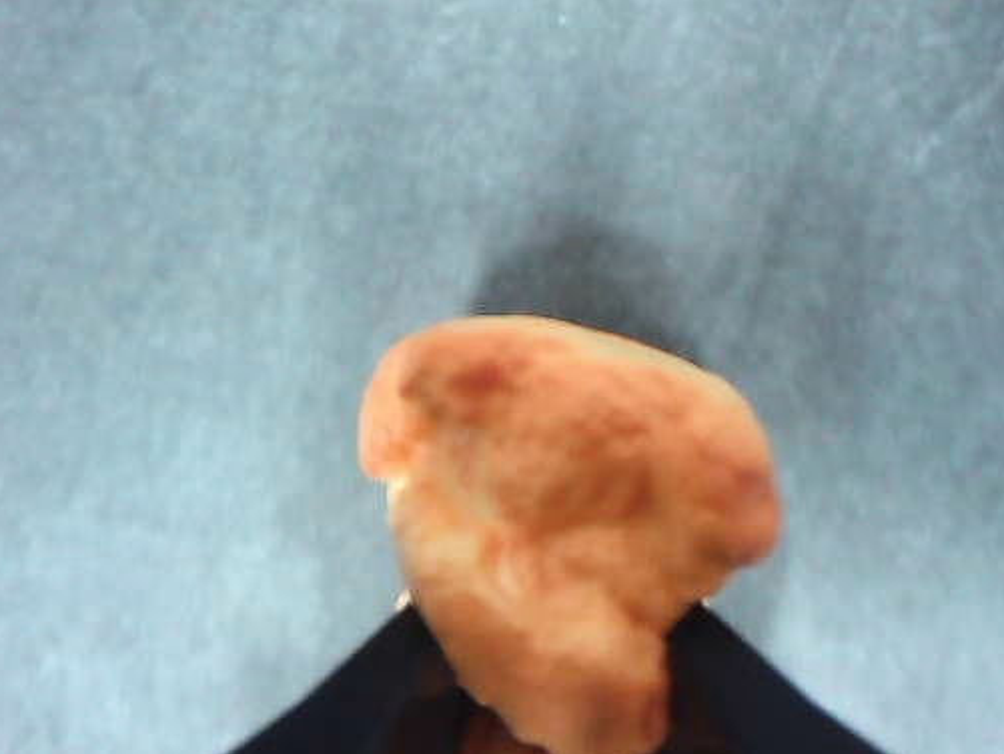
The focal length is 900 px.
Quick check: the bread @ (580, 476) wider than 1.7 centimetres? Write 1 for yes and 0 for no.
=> 1
